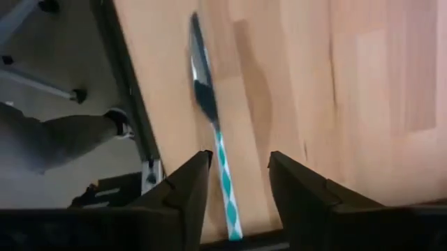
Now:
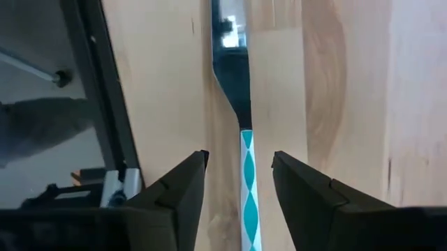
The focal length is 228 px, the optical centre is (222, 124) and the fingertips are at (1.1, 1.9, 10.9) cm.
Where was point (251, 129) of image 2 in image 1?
[221, 132]
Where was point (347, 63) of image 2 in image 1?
[270, 92]
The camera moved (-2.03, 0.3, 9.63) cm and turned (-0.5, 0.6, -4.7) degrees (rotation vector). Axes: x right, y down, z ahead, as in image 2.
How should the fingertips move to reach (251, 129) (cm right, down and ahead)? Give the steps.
Same point in image 1: (221, 132)
Lens distortion: small
Without the rotation = (221, 132) rotated by (0.5, -0.6, 4.7) degrees = (218, 130)
Disparity in x = 218 - 251 = -33 px
Pixels from centre = 218 - 222 = -4 px
Depth = (focal length · move right - pixels from centre · move ahead) / disparity = (228 · (-2.03) - (-4) · 9.63) / (-33) = (-462.84 - (-38.52)) / (-33) = -424.32 / (-33) = 12.9 cm
Right of the camera = (x - centre x) · depth / focal length = (251 - 222) · 12.9 / 228 = 1.6 cm
Down from the camera = (y - centre y) · depth / focal length = (129 - 124) · 12.9 / 228 = 0.3 cm
Offset = (right, down, depth) - fingertips = (1.6, 0.3, 12.9) - (1.1, 1.9, 10.9) = (0.5, -1.6, 2.0) cm
If I closed now, would that point be between the fingertips? no
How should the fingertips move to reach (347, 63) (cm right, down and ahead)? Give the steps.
Same point in image 1: (270, 92)
Lens distortion: small
Without the rotation = (270, 92) rotated by (0.5, -0.6, 4.7) degrees = (270, 94)
Disparity in x = 270 - 347 = -77 px
Pixels from centre = 270 - 222 = 48 px
Depth = (focal length · move right - pixels from centre · move ahead) / disparity = (228 · (-2.03) - 48 · 9.63) / (-77) = (-462.84 - 462.24) / (-77) = -925.08 / (-77) = 12.0 cm
Right of the camera = (x - centre x) · depth / focal length = (347 - 222) · 12.0 / 228 = 6.6 cm
Down from the camera = (y - centre y) · depth / focal length = (63 - 124) · 12.0 / 228 = -3.2 cm
Offset = (right, down, depth) - fingertips = (6.6, -3.2, 12.0) - (1.1, 1.9, 10.9) = (5.5, -5.1, 1.1) cm
If I closed now, would that point be between the fingertips? no
